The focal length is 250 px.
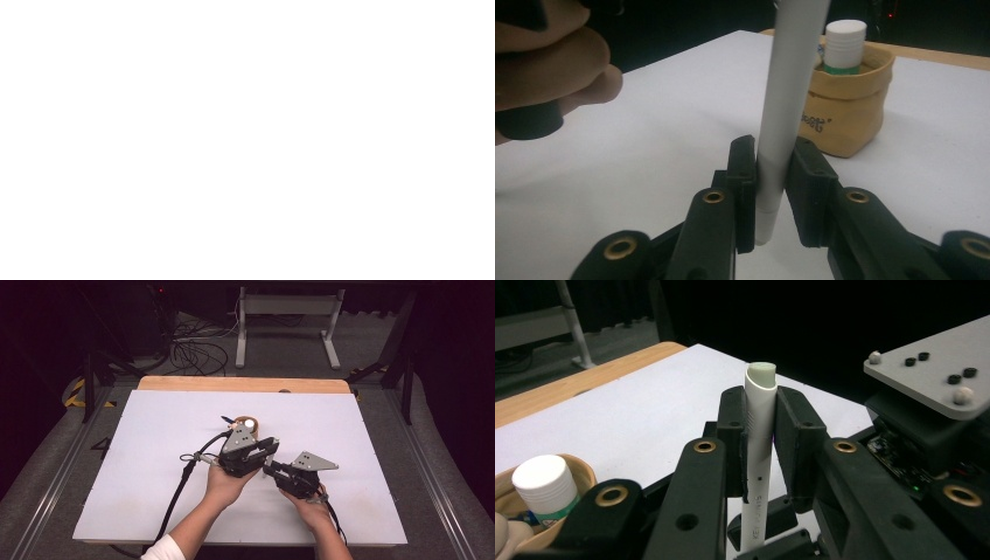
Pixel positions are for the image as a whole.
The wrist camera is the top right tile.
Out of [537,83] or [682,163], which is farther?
[682,163]

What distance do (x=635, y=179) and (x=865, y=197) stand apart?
0.718 ft

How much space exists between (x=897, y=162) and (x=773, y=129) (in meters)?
0.174

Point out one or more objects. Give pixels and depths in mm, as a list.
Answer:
- tan paper pouch (850, 111): 191 mm
- white-capped glue stick (844, 43): 168 mm

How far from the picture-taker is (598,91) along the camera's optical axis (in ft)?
0.393

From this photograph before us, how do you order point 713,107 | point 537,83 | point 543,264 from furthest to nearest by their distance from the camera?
point 713,107 > point 543,264 > point 537,83

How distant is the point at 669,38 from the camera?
105.7 cm

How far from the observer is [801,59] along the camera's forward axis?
68 mm

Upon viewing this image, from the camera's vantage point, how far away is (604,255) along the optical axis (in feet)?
0.168

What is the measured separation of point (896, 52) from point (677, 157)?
39.2 centimetres

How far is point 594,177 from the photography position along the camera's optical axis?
248 millimetres

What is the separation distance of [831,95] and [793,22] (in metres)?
0.135

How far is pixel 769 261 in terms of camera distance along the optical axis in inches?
6.22

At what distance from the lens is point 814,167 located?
7.6 cm

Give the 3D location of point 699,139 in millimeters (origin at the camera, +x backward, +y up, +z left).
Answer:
(-276, 1, 46)

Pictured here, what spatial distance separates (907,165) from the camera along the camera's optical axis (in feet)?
0.668

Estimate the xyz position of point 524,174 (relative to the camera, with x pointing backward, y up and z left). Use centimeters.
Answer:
(-26.9, -3.7, 23.3)

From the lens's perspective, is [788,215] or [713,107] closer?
[788,215]
